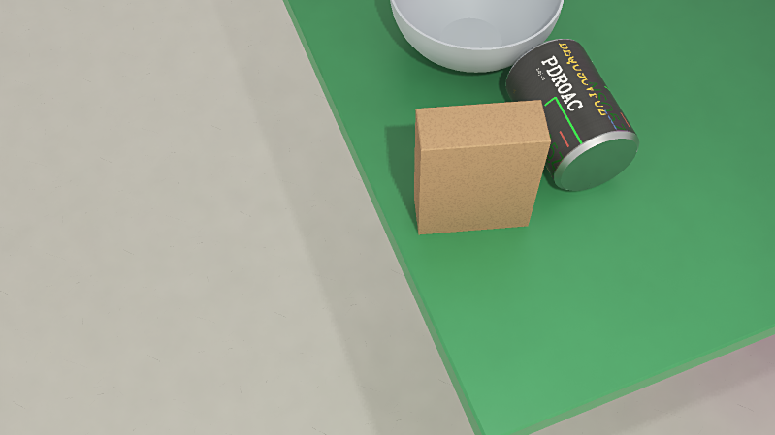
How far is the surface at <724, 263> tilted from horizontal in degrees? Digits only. 0
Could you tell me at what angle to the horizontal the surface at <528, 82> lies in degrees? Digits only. 54
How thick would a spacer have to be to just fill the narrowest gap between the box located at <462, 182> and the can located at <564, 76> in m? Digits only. 0.02
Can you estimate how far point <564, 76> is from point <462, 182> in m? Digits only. 0.13
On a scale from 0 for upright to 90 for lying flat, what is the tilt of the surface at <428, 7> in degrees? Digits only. 50
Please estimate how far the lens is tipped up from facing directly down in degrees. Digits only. 31
